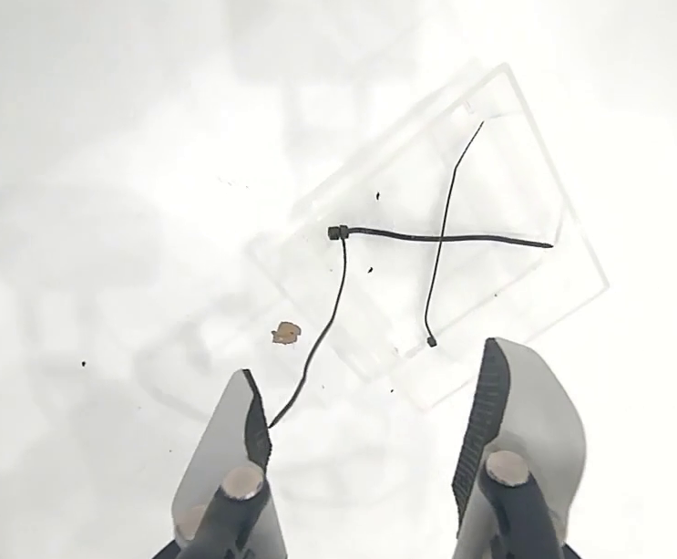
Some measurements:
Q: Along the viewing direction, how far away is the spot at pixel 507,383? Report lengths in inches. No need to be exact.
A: ~4 inches
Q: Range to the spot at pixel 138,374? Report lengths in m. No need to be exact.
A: ~0.22 metres
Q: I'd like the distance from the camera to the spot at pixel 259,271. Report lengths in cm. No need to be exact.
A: ~21 centimetres
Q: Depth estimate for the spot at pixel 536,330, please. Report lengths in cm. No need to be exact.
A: ~22 centimetres
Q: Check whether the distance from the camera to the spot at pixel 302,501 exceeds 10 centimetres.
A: yes
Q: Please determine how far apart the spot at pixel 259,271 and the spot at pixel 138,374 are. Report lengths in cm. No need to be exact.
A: ~8 centimetres
